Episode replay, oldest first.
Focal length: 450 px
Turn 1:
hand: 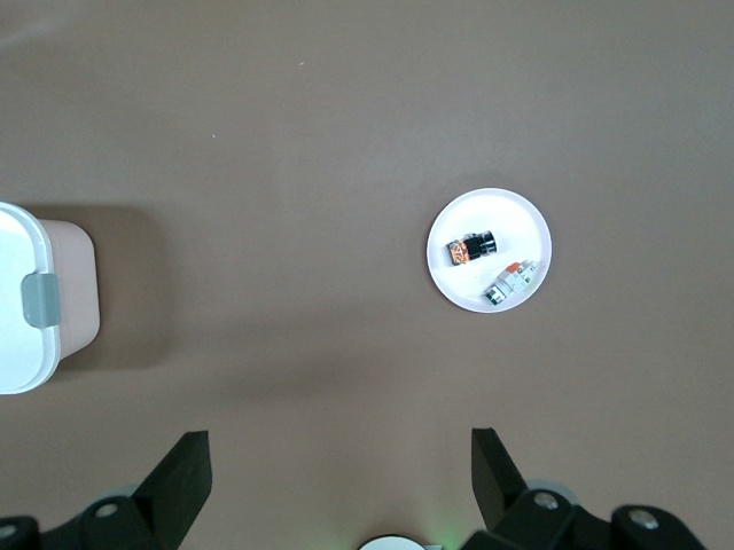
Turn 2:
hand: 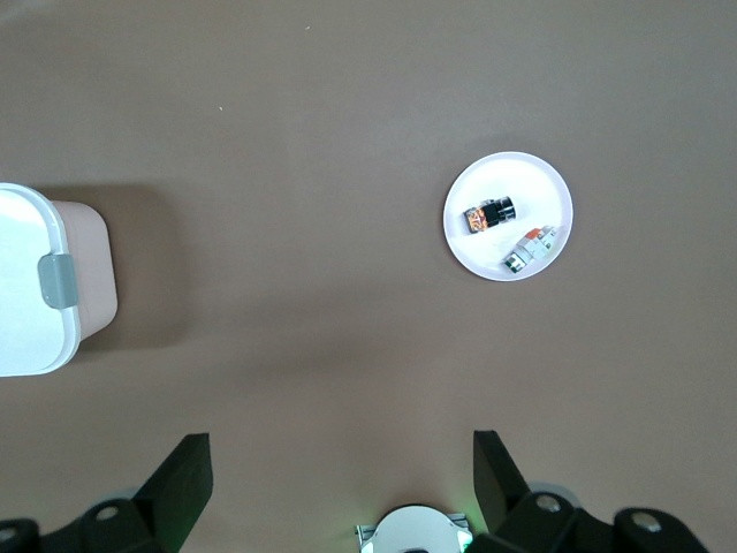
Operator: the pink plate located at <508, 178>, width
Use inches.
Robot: approx. 7.3 inches
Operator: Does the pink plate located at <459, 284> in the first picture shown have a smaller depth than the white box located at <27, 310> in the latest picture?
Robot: no
